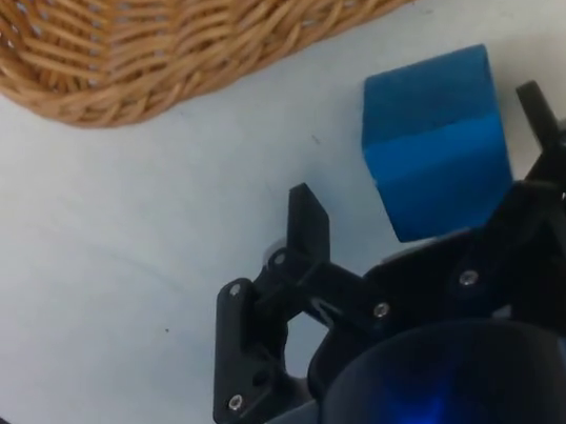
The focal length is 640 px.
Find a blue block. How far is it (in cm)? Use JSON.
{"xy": [433, 137], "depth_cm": 21.3}
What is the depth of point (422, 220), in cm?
23.7
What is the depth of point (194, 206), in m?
0.314
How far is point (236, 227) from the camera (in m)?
0.322
